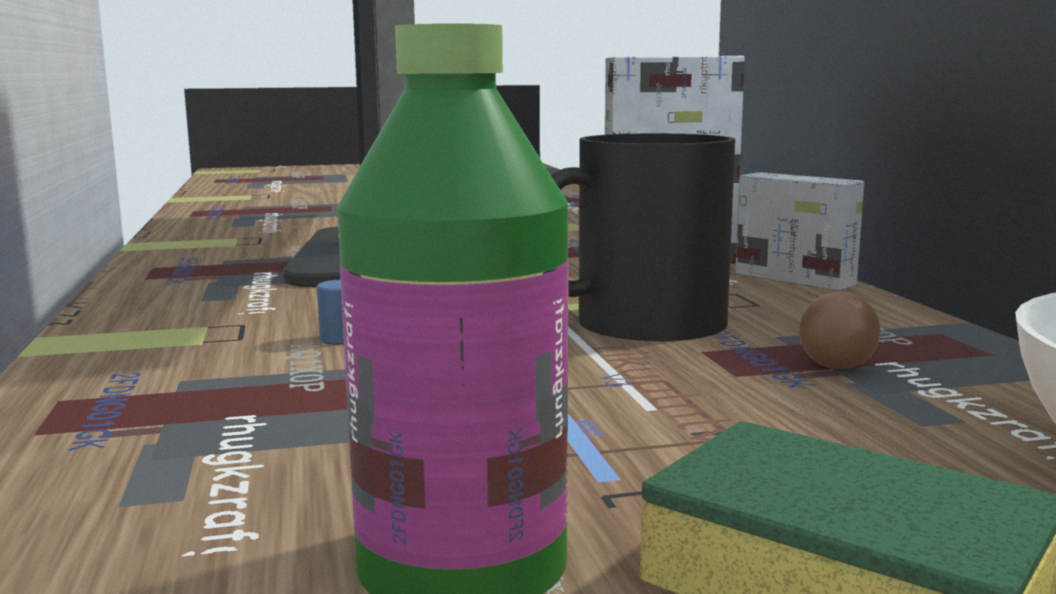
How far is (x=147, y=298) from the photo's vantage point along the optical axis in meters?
0.667

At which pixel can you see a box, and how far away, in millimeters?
[799,229], 688 millimeters

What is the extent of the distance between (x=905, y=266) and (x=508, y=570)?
1.067 m

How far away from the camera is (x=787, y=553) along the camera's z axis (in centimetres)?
26.1

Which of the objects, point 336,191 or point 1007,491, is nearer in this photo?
point 1007,491

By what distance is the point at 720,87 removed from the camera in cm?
73.9

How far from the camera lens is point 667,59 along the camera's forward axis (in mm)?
733

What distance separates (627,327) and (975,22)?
74.7cm

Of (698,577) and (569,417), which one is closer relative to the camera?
(698,577)

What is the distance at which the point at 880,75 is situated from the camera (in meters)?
1.251

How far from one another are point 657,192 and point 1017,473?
0.777ft

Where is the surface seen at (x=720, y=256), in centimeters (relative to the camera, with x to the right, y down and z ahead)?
(11.1, -2.3, 56.0)

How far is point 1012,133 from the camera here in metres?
1.026

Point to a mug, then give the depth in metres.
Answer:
(653, 234), 0.541 metres

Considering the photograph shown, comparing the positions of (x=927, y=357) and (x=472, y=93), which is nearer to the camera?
(x=472, y=93)

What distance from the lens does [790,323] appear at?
1.940 ft

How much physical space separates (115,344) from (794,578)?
42.9 cm

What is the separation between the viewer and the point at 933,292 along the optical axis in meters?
1.172

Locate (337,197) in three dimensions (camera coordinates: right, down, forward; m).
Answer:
(-0.234, -0.123, 1.191)
